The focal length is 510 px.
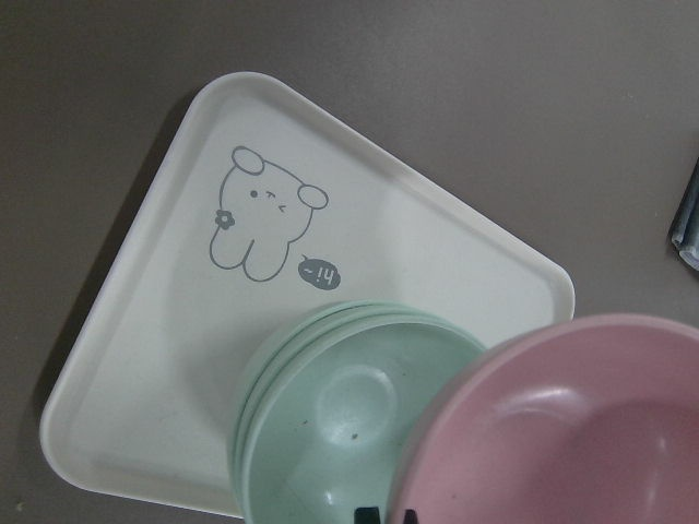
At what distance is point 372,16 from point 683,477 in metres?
0.270

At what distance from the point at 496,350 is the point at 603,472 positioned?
79 millimetres

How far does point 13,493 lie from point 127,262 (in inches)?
4.77

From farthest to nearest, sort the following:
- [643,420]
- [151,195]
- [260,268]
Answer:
[260,268], [151,195], [643,420]

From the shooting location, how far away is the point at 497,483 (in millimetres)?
199

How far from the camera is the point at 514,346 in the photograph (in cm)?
17.4

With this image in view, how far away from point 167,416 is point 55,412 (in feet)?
0.172

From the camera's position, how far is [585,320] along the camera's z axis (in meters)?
0.175

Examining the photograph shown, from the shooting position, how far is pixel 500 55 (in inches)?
13.17

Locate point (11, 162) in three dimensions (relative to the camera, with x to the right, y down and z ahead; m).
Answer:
(-0.148, -0.045, 0.221)

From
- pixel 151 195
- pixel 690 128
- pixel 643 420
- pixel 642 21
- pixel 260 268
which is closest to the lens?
pixel 643 420

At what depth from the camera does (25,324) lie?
232mm

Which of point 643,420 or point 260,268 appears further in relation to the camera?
point 260,268

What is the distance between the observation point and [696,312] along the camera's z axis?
19.01 inches

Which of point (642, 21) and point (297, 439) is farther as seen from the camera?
point (642, 21)

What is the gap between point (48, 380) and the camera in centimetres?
23.9

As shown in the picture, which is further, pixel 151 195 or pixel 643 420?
pixel 151 195

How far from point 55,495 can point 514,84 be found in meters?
0.360

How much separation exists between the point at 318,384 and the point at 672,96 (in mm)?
386

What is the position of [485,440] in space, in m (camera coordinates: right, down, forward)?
(0.052, 0.068, 0.196)

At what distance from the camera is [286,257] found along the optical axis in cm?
28.4

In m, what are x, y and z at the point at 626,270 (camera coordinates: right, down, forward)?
(0.233, 0.005, 0.425)

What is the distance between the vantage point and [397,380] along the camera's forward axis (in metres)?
0.279
